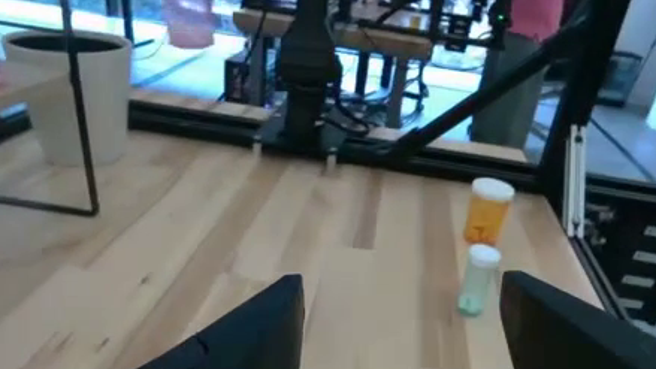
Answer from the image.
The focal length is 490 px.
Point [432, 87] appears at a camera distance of 365.2 centimetres.
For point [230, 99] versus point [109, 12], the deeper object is point [109, 12].
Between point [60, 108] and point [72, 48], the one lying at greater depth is point [60, 108].
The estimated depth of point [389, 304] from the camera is 42.6 centimetres.
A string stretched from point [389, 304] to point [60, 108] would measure 43.0 centimetres.
